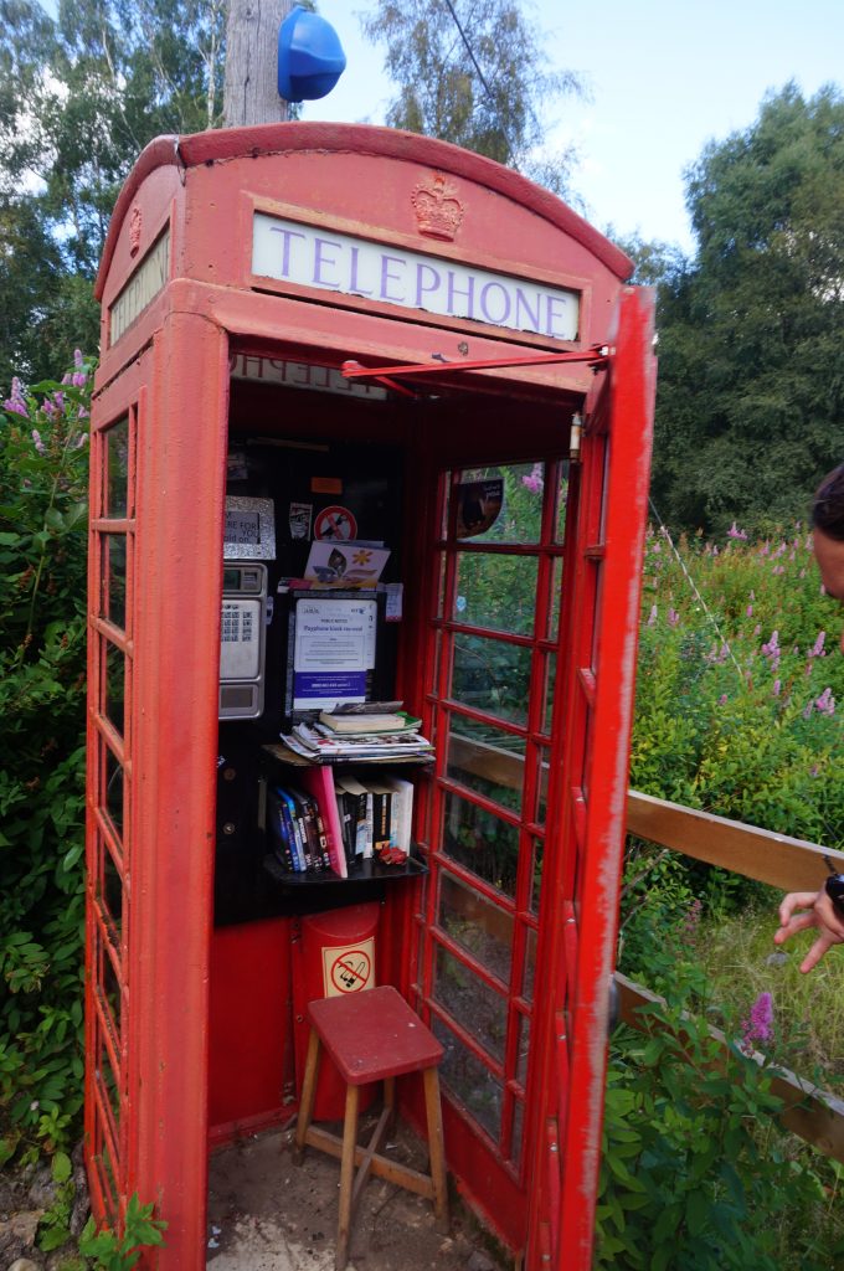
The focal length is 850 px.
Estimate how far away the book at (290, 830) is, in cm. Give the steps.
Endpoints: (285, 789), (295, 872)
Physical size ≈ 26.3 cm
Size in pixels = √((295 - 285)² + (872 - 789)²) = 84 px
Distance from the camera = focal length · physical size / size in pixels = 850 · 26.3 / 84 = 266.1 cm
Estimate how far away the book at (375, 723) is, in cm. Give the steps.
Endpoints: (318, 723), (421, 723)
Physical size ≈ 32.2 cm
Size in pixels = 421 - 318 = 103 px
Distance from the camera = focal length · physical size / size in pixels = 850 · 32.2 / 103 = 265.7 cm
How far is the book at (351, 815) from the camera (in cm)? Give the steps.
Endpoints: (348, 775), (361, 862)
Physical size ≈ 28.6 cm
Size in pixels = √((361 - 348)² + (862 - 775)²) = 88 px
Distance from the camera = focal length · physical size / size in pixels = 850 · 28.6 / 88 = 276.2 cm
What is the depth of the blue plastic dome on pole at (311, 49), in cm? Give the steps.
Endpoints: (299, 6), (299, 104)
Physical size ≈ 30.5 cm
Size in pixels = 104 - 6 = 98 px
Distance from the camera = focal length · physical size / size in pixels = 850 · 30.5 / 98 = 264.5 cm
